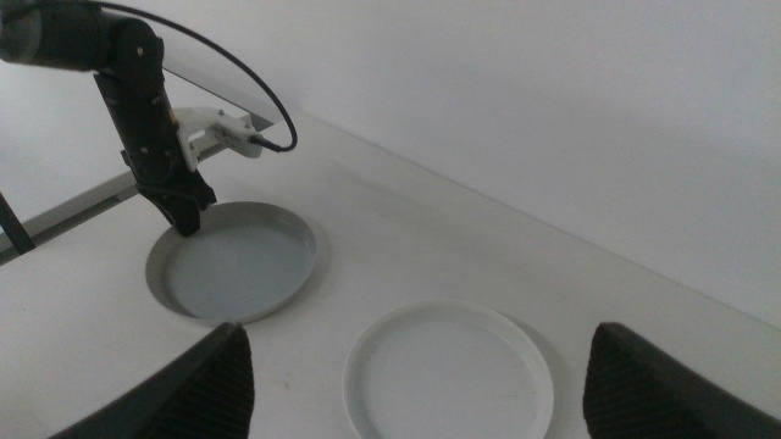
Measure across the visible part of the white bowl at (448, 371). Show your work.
True span ≈ 19.1 cm
Edge pixels: (344, 369), (548, 369)
Apparent span = 548 − 344 = 204 px
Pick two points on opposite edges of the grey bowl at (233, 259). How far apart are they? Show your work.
True span ≈ 18.9 cm
Edge pixels: (145, 268), (316, 257)
Apparent span = √((316 − 145)² + (268 − 257)²) = 171 px
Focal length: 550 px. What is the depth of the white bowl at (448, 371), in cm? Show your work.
Depth = focal length × true span / apparent span = 550 × 19.1 / 204 = 51.5 cm
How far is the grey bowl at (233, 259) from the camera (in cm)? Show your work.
Depth = focal length × true span / apparent span = 550 × 18.9 / 171 = 60.8 cm
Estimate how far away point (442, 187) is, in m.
0.747
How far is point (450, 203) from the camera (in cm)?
72.0
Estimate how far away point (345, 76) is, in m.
0.802
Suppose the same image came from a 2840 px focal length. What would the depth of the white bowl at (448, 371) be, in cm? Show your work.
Depth = focal length × true span / apparent span = 2840 × 19.1 / 204 = 265.9 cm
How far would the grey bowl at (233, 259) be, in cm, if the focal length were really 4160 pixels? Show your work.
Depth = focal length × true span / apparent span = 4160 × 18.9 / 171 = 459.8 cm
